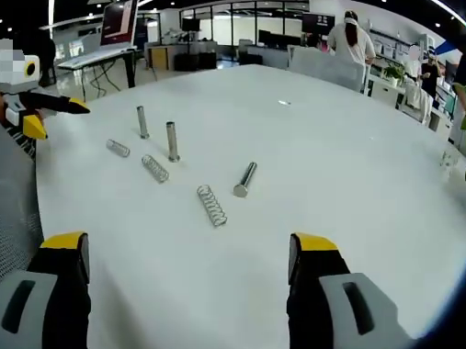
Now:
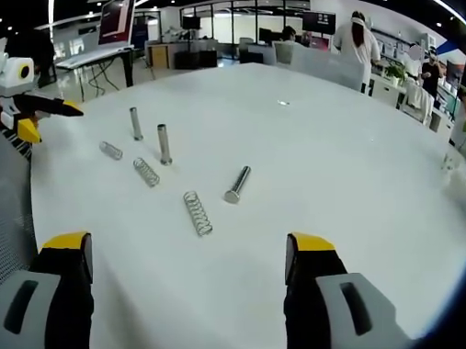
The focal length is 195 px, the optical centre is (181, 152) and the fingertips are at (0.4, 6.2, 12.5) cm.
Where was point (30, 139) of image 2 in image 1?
[36, 135]
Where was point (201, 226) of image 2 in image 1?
[217, 218]
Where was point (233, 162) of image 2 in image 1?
[239, 158]
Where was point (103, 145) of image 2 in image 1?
[110, 143]
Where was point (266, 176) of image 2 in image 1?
[270, 173]
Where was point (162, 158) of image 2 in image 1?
[170, 155]
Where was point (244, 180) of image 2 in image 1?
[251, 175]
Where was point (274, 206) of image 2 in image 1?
[280, 200]
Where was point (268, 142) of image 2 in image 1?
[271, 140]
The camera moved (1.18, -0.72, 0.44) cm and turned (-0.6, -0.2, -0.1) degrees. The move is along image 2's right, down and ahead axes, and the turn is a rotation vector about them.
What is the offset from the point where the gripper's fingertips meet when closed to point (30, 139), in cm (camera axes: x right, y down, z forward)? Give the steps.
Same point in image 1: (36, 135)
Lens distortion: too large to triangulate
Estimated depth ≈ 21.6 cm
Right of the camera ≈ -21.4 cm
Down from the camera ≈ -1.9 cm
Offset = (right, down, depth) - fingertips = (-21.4, -1.9, 21.6) - (0.4, 6.2, 12.5) = (-21.8, -8.1, 9.1) cm
Between the fingers? no
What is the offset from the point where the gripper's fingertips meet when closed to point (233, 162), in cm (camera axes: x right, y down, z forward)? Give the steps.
Same point in image 1: (239, 158)
Lens distortion: small
Corrected for the turn = (239, 158) rotated by (0.6, 0.2, 0.1) degrees = (240, 156)
Shift in x = 240 - 233 = 7 px, too small to triangulate
Estimated depth ≈ 27.3 cm
Right of the camera ≈ 7.5 cm
Down from the camera ≈ 1.4 cm
Offset = (right, down, depth) - fingertips = (7.5, 1.4, 27.3) - (0.4, 6.2, 12.5) = (7.1, -4.8, 14.8) cm
Between the fingers? no
